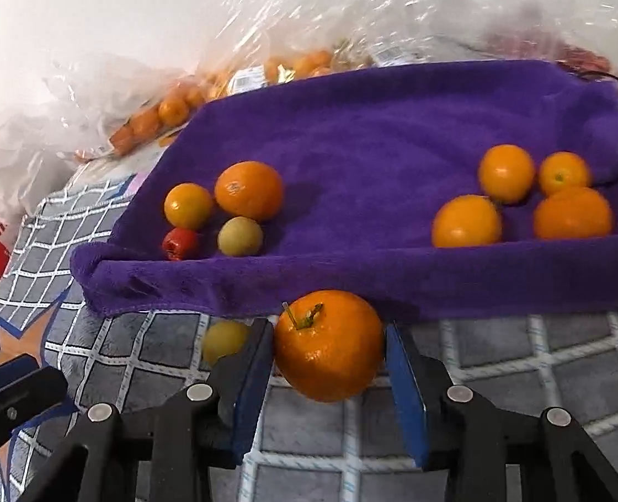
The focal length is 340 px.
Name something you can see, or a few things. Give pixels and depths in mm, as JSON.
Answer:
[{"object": "purple towel", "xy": [377, 131], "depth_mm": 246}, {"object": "checked cloth", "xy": [517, 380], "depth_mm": 114}, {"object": "small yellow-green fruit", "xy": [225, 339], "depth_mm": 144}]

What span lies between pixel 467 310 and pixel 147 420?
0.420 ft

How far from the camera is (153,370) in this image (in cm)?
16.6

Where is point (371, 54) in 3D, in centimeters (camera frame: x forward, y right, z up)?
(28.0, 5.7, 18.6)

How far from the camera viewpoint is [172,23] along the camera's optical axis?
372 millimetres

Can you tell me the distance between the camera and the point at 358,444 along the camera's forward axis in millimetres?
119

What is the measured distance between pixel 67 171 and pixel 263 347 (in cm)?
58.8

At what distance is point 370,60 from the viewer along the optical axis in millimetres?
282

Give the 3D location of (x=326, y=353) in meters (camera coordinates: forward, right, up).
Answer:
(0.112, 0.006, -0.035)

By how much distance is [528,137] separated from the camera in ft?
0.629

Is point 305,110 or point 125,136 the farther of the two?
point 125,136

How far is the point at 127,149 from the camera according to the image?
1.242 feet

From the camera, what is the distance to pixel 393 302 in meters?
0.142

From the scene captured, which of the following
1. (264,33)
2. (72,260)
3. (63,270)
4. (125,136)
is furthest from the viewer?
(125,136)

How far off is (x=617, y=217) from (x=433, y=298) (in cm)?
12.6

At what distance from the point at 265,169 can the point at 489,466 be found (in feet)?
0.586

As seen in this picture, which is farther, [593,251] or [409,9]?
[409,9]

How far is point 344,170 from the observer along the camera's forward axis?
0.738 ft
